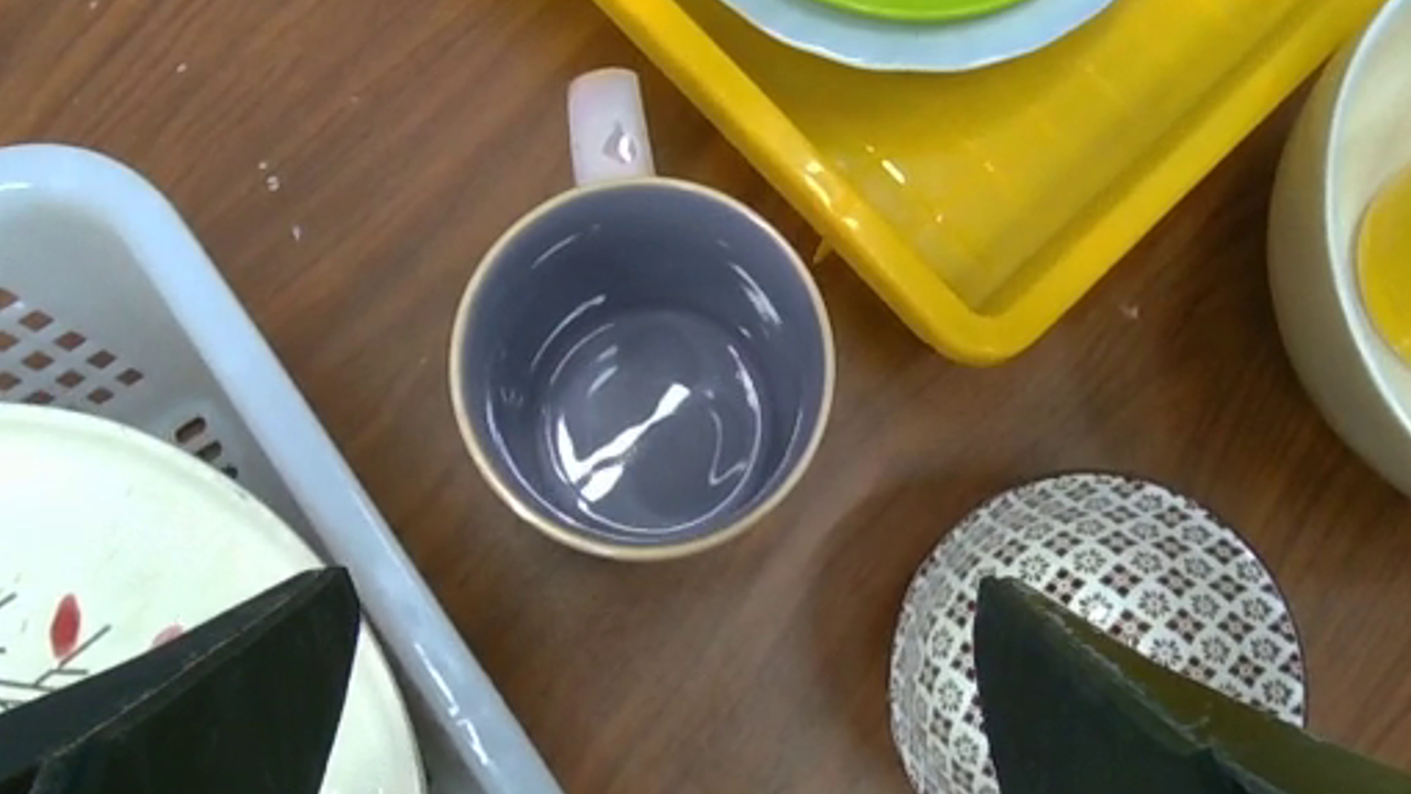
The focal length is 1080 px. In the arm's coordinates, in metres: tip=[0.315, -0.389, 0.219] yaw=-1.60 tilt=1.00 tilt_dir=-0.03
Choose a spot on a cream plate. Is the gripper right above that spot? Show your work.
Cream plate: at (12, 551)
Spot straight below the gripper: (684, 597)
Error right in the image ≈ -0.148 m
Error up in the image ≈ 0.010 m
Image right, in the arm's axes = (cos(yaw), sin(yaw)) = (cos(-1.60), sin(-1.60)) = (-0.029, -1.000)
Image up, in the arm's axes = (-sin(yaw), cos(yaw)) = (1.000, -0.029)
Move = error right × image right + error up × image up = -0.148 × (-0.029, -1.000) + 0.010 × (1.000, -0.029) = (0.014, 0.148) m
Target = tip + move = (0.315, -0.389) + (0.014, 0.148) = (0.329, -0.241) m
Length of the move = √(0.014² + 0.148²) = 0.149 m
Lined up (within 0.02 m)? 0.149 ≥ 0.02, so no
